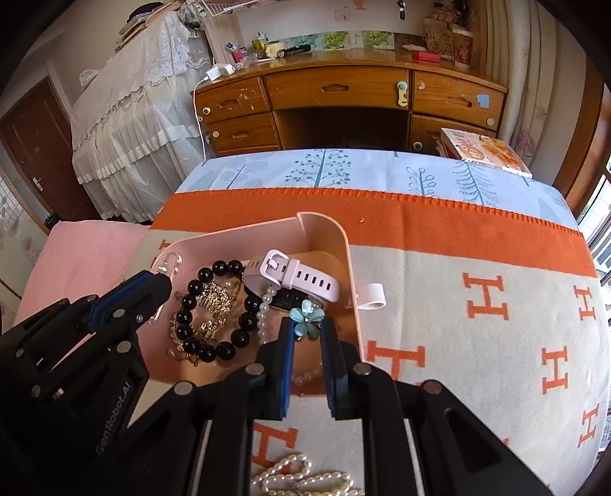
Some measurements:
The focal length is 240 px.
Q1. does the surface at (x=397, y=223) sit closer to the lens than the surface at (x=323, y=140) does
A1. yes

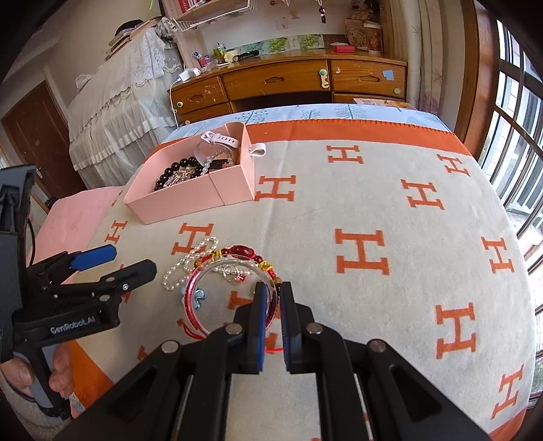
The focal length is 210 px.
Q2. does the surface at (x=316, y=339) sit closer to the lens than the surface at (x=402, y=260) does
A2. yes

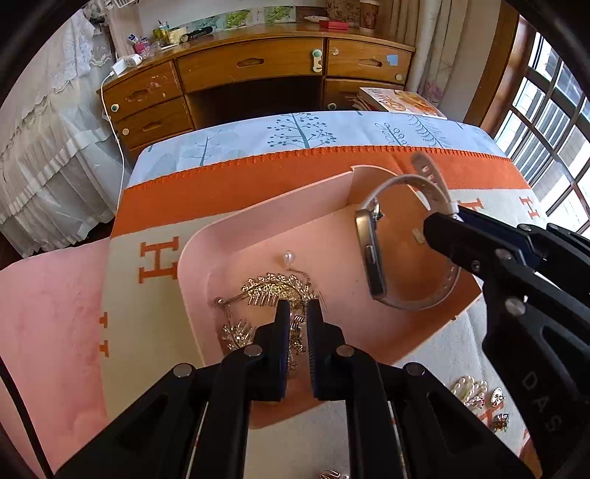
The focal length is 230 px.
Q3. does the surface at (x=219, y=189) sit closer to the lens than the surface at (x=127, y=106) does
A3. yes

